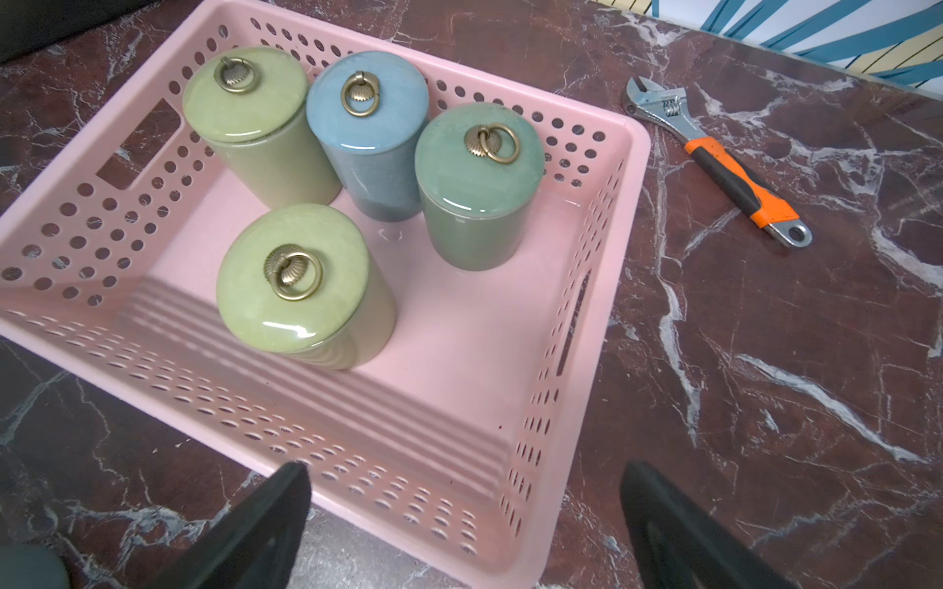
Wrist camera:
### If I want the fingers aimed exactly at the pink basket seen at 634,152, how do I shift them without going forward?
10.5 centimetres right, 6.7 centimetres up

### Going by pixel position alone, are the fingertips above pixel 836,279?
no

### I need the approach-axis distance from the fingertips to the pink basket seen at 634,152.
16.0 centimetres

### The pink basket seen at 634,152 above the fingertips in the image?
yes

